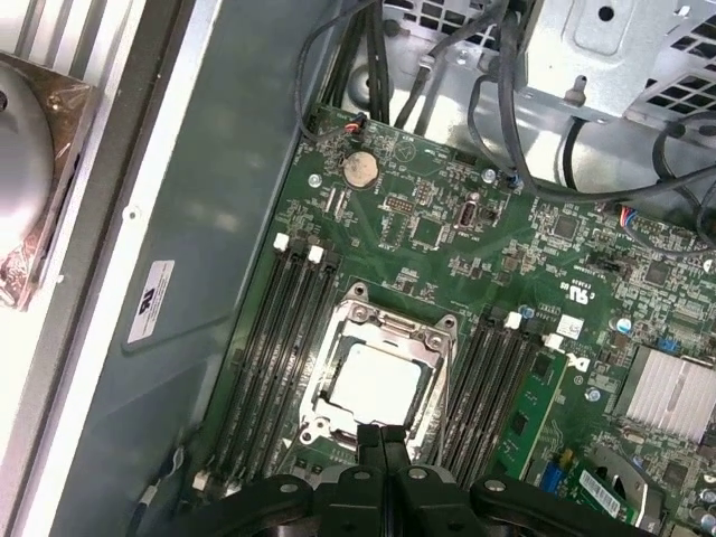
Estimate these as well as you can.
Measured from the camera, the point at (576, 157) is 26.4 centimetres away.
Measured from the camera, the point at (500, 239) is 25.7 centimetres away.
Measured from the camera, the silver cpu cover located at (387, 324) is 25.6 centimetres away.
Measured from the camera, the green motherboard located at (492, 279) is 25.8 centimetres away.
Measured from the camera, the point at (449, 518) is 9.2 centimetres away.
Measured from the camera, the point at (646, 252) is 25.2 centimetres away.
